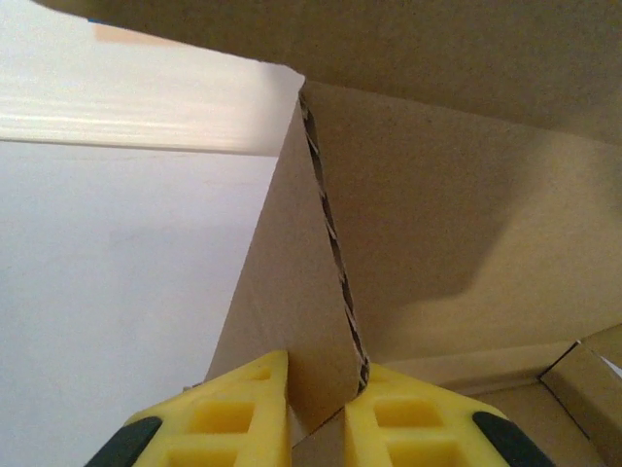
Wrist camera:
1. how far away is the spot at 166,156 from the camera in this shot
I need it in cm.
44.5 centimeters
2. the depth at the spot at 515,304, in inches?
8.1 inches
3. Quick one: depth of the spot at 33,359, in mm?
227 millimeters
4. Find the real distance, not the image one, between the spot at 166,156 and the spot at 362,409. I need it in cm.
43.5 centimeters
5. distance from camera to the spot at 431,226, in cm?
14.2 centimeters
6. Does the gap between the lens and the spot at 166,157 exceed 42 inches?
No
